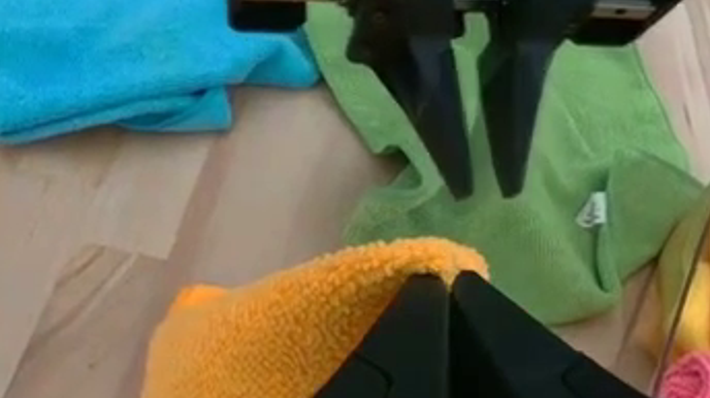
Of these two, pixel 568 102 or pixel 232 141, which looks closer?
pixel 232 141

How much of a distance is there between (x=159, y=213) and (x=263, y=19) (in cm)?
14.1

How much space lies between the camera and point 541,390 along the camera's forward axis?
0.07 metres

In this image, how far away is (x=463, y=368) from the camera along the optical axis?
0.285 feet

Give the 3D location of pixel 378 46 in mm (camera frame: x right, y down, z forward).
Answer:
(10, -59, 258)

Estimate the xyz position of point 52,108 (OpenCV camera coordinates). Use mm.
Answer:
(-159, -48, 359)

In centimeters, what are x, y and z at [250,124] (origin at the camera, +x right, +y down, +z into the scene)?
(-6.2, -4.5, 40.6)

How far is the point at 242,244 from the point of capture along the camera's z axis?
1.182 ft

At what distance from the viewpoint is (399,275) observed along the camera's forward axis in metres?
0.11

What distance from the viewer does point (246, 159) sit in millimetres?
391

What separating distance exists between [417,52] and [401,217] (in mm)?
149

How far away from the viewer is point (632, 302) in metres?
0.39

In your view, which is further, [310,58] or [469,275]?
[310,58]

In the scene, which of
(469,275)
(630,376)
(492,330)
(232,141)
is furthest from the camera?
(232,141)

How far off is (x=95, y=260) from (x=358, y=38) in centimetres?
18.0

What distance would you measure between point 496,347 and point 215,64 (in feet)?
1.10

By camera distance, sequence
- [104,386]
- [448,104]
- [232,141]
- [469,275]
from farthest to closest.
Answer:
[232,141] > [104,386] > [448,104] > [469,275]

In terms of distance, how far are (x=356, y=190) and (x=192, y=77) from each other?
0.11 m

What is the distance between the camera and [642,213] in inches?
15.63

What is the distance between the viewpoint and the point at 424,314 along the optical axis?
86mm

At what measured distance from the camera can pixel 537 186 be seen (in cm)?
38.6

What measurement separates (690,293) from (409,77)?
0.19 meters

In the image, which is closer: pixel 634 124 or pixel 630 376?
pixel 630 376
